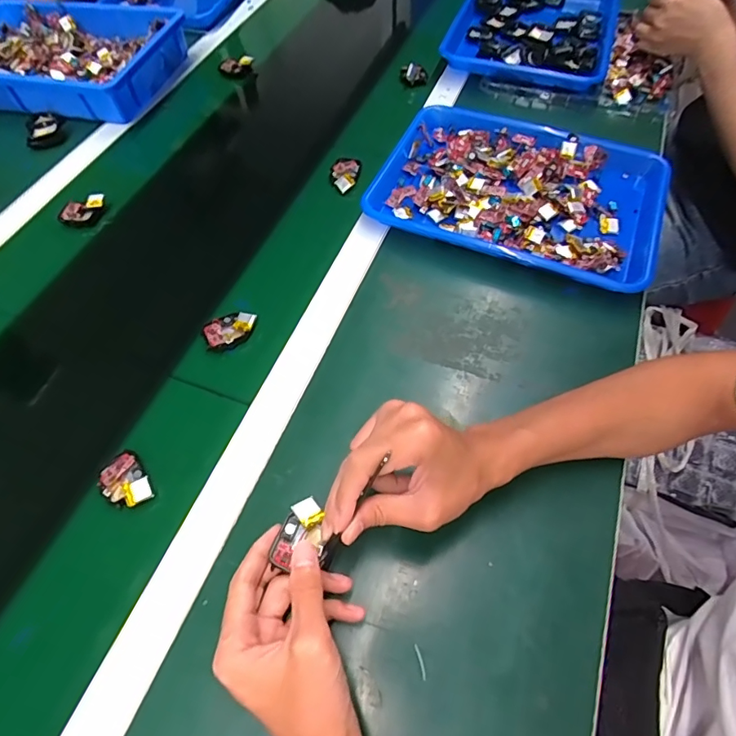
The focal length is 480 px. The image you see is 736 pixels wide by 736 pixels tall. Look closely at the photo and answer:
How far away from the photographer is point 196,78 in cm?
86.5

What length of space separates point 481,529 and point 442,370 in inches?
6.10

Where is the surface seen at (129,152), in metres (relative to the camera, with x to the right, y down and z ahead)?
(-0.365, -0.329, 0.737)

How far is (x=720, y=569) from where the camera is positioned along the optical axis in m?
0.69

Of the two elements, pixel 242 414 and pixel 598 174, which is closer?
pixel 242 414

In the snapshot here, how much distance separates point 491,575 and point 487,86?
0.70m

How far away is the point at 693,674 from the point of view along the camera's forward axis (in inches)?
15.74

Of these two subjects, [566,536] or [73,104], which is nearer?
[566,536]

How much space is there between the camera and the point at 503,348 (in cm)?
49.1

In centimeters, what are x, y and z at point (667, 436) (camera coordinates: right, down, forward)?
(24.9, 5.7, 40.1)

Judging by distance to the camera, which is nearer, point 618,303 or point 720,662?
point 720,662

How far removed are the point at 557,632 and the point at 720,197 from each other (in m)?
0.72

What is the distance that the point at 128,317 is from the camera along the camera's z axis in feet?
4.06

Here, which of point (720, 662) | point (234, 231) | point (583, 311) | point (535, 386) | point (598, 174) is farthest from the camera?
point (234, 231)

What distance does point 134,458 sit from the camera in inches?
17.09

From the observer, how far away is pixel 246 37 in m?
2.25

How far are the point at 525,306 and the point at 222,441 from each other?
34.8cm

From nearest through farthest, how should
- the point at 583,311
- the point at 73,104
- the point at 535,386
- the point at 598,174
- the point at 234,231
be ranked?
the point at 535,386
the point at 583,311
the point at 598,174
the point at 73,104
the point at 234,231

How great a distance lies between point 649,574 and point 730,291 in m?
0.52

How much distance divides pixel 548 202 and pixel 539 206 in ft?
0.04

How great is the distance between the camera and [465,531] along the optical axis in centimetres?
39.9

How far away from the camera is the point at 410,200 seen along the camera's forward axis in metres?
0.59

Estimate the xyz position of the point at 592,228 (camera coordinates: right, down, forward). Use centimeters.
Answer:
(26.7, -16.5, 57.2)
